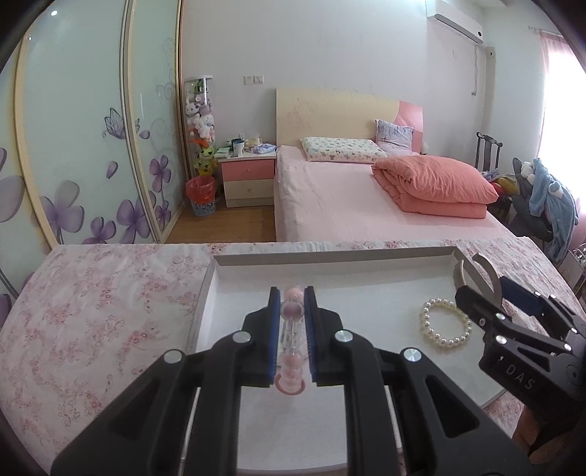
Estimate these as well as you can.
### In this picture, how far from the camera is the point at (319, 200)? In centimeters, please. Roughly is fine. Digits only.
110

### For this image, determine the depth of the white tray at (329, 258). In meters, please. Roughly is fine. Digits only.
0.25

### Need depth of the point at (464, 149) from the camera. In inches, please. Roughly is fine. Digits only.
81

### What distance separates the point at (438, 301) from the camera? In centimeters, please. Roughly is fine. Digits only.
21

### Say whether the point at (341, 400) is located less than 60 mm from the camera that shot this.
No.

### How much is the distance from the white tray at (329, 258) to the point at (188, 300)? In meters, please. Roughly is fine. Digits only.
0.17

